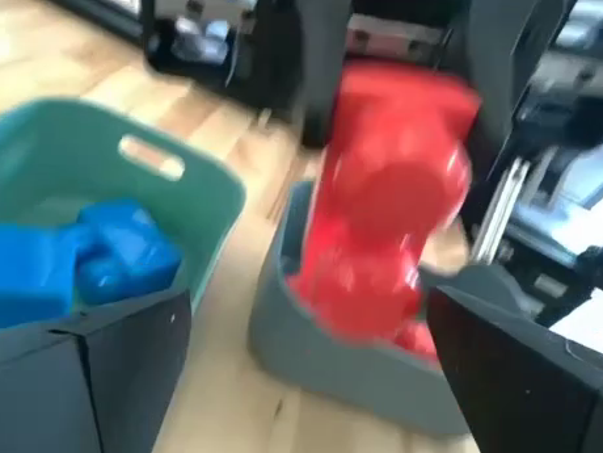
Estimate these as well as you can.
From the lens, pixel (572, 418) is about 0.064 meters away.
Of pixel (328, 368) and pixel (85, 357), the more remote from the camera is pixel (328, 368).
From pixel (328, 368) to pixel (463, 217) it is 0.438 meters.
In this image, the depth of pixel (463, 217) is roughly 0.627 meters.
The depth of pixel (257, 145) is 0.508 meters.
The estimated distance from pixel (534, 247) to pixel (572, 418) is 0.652 meters.
